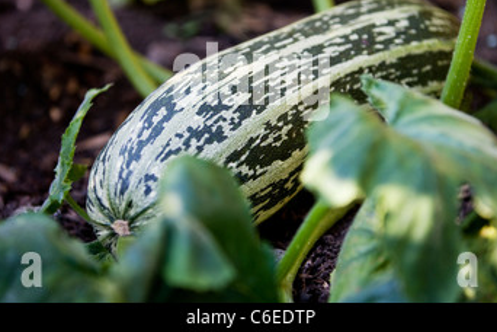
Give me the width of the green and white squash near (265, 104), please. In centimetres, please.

9.5 centimetres

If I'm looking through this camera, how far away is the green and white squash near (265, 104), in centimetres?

67.1 centimetres

